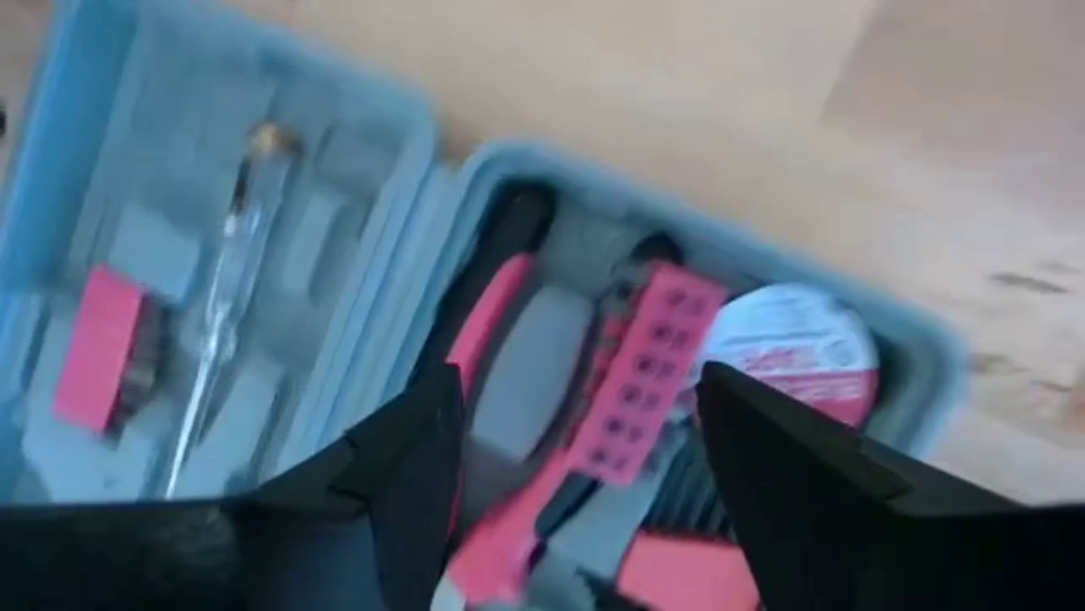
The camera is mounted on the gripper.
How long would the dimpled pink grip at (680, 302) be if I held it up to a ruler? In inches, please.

2.1 inches

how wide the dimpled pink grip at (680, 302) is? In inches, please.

0.6 inches

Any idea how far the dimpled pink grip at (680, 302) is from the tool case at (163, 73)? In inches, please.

6.7 inches

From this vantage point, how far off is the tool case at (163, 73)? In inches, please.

6.7 inches

